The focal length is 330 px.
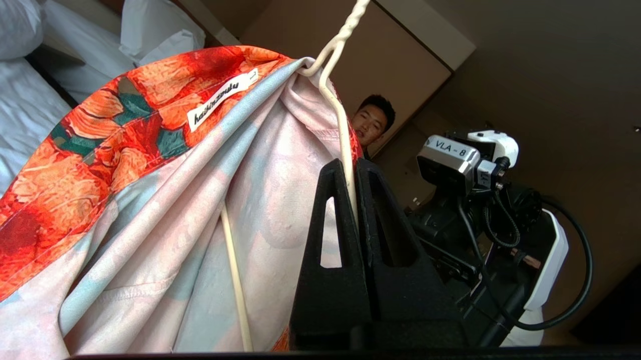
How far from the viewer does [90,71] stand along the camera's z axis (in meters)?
1.47

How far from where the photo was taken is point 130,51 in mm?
1542

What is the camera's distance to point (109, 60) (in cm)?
148.0
